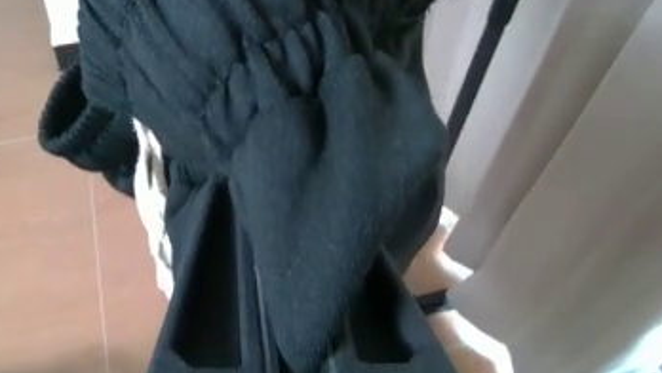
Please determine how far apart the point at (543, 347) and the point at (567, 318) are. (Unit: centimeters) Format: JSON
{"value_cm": 10.2}
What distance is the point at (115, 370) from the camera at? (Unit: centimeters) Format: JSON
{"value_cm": 118.5}
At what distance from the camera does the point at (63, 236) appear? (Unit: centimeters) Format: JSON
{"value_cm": 136.7}
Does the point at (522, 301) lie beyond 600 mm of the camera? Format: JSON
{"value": true}
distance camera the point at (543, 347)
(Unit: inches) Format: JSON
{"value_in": 45.7}
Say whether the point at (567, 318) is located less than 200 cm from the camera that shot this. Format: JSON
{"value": true}
